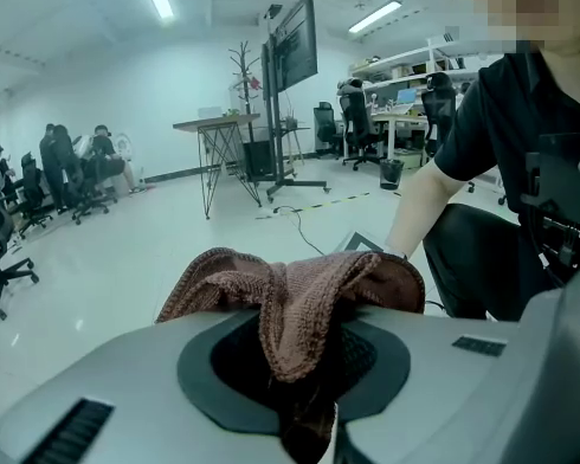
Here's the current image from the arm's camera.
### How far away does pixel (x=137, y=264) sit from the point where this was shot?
About 89.1cm.

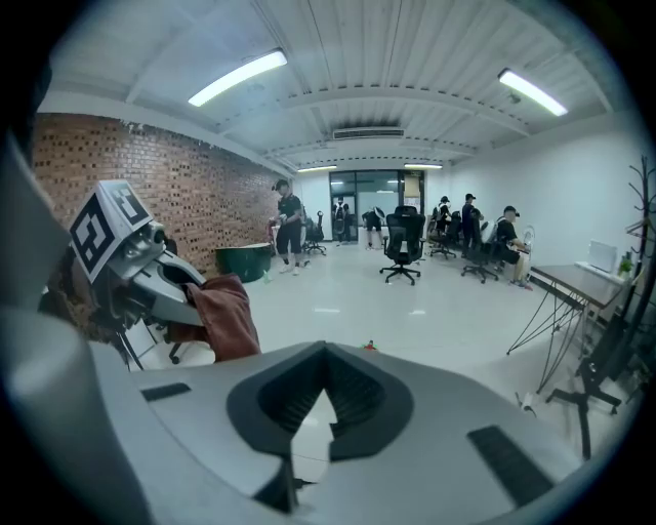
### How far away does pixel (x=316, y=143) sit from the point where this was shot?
About 307.8cm.

